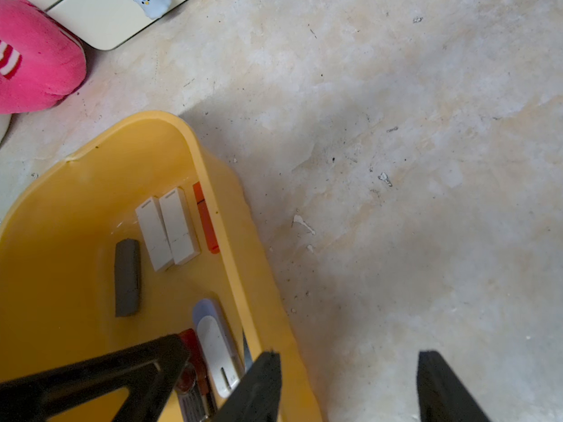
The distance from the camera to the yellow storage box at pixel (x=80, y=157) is 9.3 inches.
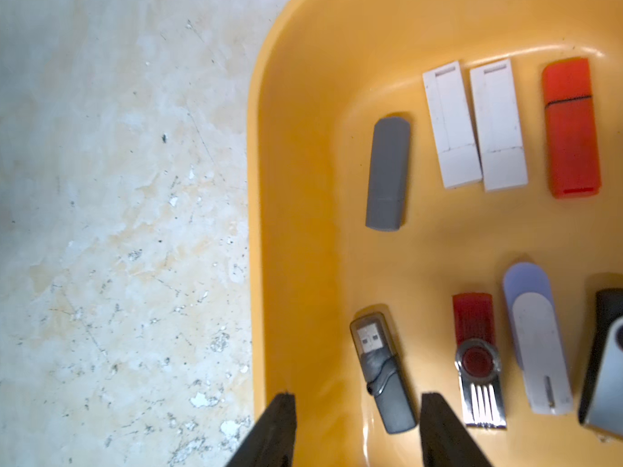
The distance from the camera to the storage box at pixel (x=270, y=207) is 4.9 inches.
